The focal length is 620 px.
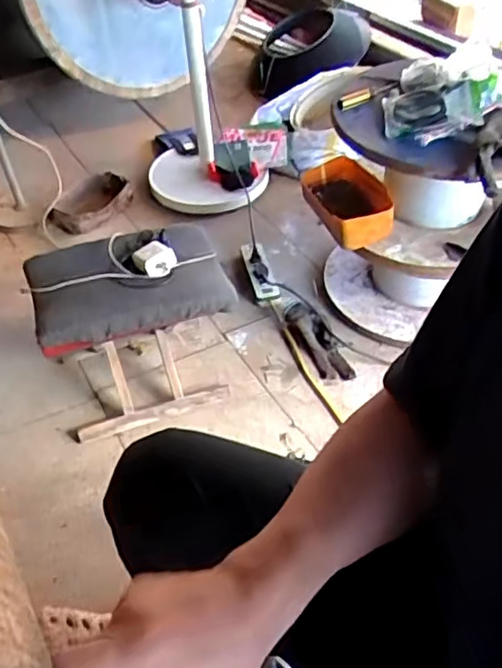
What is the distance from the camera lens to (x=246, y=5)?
6.492 ft

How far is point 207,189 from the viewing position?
1.625 m

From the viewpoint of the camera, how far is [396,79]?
3.783 feet

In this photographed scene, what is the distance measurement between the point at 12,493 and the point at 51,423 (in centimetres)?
14.7

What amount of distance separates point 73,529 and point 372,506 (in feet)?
2.579

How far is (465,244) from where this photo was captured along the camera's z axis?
116.0 centimetres

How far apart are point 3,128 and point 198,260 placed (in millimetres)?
825

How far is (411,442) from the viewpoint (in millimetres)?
432

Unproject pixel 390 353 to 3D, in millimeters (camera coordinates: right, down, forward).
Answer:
(288, 40, 1271)

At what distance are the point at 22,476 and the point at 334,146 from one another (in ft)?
3.696

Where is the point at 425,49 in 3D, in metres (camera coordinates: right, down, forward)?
(0.537, -0.876, 1.946)

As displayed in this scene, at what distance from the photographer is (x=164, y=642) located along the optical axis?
328 millimetres

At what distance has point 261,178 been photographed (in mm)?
1655

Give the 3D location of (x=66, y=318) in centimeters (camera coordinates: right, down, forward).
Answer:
(-29.4, -2.4, 98.9)

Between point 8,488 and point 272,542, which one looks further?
point 8,488

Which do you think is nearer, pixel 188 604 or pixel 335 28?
pixel 188 604

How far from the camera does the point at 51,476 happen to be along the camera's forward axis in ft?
3.772

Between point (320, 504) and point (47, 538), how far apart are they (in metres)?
0.812

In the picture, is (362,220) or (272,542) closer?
(272,542)

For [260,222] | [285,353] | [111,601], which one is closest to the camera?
[111,601]

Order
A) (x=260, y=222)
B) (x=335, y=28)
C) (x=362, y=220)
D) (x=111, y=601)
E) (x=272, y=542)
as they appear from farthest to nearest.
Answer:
(x=335, y=28)
(x=260, y=222)
(x=362, y=220)
(x=111, y=601)
(x=272, y=542)

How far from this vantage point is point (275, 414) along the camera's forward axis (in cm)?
118.0

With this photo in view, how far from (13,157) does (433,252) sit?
1167 millimetres
